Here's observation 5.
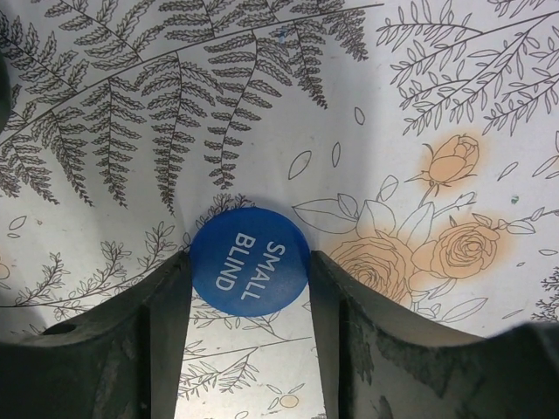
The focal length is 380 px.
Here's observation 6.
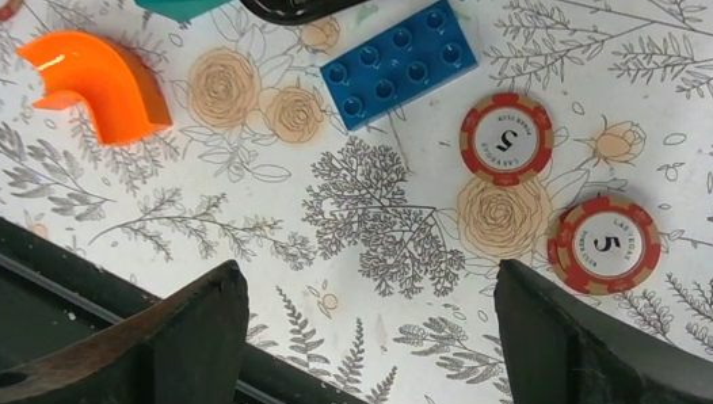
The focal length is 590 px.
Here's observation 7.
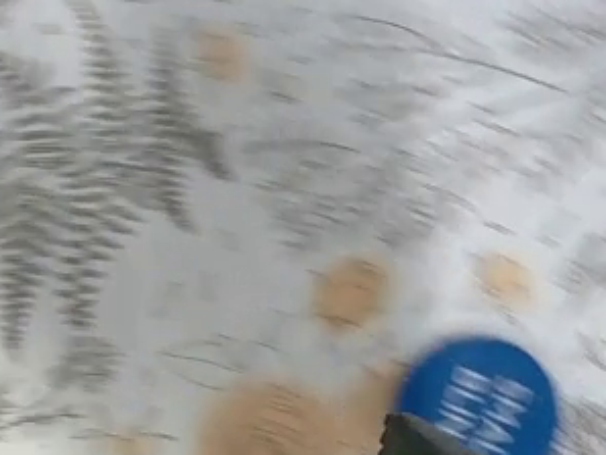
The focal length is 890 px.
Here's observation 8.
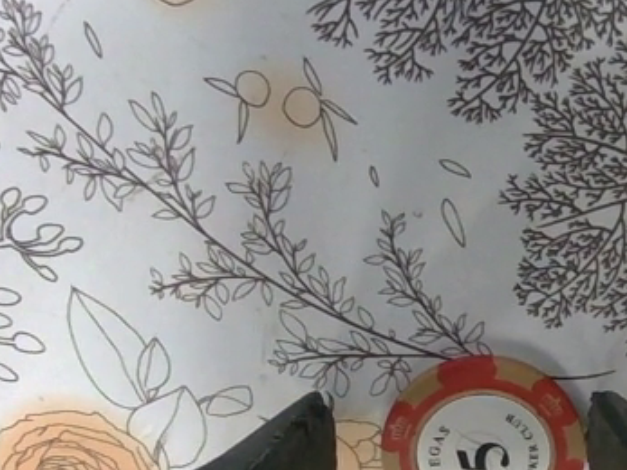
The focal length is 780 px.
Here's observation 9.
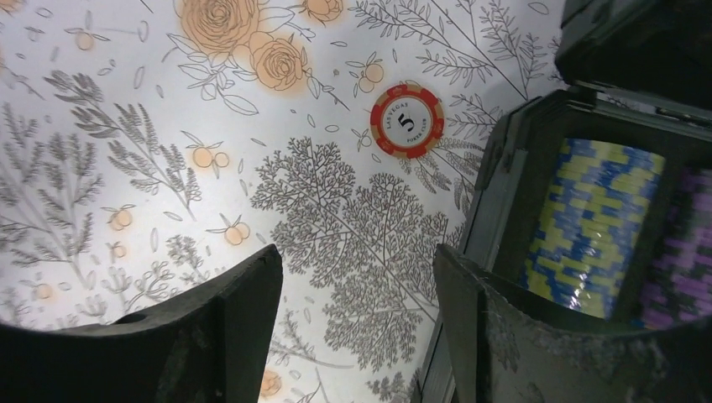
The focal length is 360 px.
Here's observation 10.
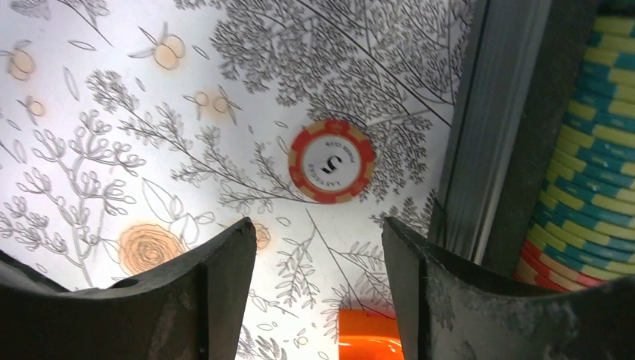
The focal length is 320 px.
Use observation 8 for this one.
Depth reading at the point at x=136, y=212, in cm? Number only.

15.2

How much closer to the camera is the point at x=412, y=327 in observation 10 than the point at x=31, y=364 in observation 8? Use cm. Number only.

6.3

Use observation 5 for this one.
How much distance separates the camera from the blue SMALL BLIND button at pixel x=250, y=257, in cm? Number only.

14.6

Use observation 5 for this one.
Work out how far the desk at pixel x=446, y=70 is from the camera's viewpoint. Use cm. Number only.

12.8

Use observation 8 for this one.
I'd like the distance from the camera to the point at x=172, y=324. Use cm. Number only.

15.5

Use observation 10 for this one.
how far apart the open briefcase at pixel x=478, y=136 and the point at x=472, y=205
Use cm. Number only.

2.4

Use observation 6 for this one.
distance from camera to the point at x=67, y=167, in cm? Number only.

32.2

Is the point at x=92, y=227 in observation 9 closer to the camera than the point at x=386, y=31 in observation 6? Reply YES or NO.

YES

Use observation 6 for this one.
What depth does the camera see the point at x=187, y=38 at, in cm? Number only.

29.4

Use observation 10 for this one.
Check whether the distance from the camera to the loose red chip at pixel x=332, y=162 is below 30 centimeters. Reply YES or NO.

YES

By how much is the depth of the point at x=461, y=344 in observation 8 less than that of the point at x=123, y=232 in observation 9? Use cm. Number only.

6.6

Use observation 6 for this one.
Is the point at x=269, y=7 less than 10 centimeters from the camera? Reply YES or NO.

NO

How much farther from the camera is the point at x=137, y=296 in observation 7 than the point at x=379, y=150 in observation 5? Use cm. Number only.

12.9

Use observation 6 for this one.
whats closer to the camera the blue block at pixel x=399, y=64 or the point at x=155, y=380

point at x=155, y=380

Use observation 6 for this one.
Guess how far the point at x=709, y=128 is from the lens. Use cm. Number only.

22.7

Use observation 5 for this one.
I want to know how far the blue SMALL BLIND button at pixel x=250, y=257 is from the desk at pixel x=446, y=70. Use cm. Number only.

9.4

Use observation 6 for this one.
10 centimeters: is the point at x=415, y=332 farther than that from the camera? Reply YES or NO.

YES

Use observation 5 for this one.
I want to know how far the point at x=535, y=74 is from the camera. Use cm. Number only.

13.1

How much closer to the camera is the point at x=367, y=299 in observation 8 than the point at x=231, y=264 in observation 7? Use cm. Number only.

12.1

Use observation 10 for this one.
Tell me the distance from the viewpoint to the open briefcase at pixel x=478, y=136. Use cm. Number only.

10.8

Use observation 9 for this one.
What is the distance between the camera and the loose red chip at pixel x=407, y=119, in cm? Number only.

19.6

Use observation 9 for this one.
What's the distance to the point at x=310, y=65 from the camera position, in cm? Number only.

19.7

